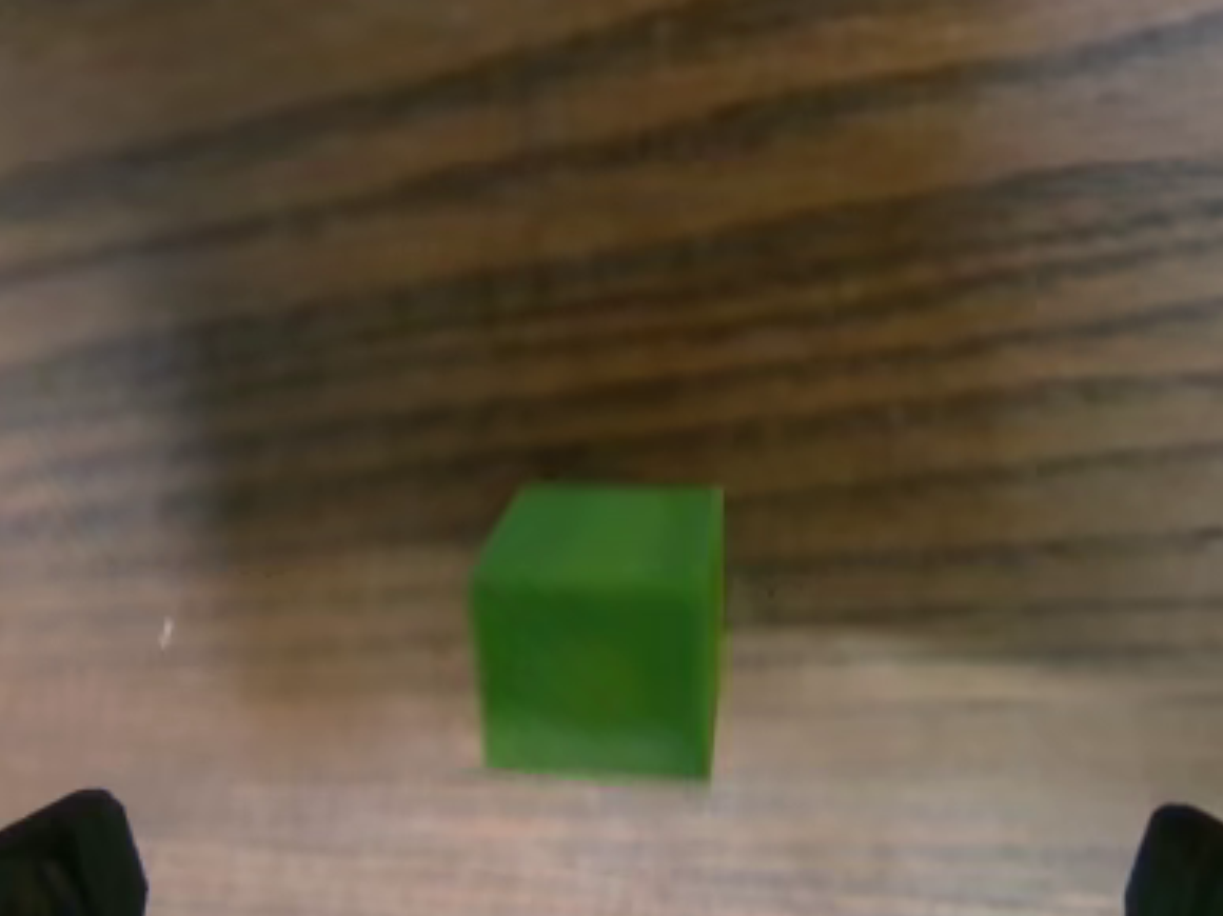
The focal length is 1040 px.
Input: check: width of the green cube < 7 cm?
Output: yes
Input: Depth to the green cube, please. I need it in cm.
Output: about 11.2 cm
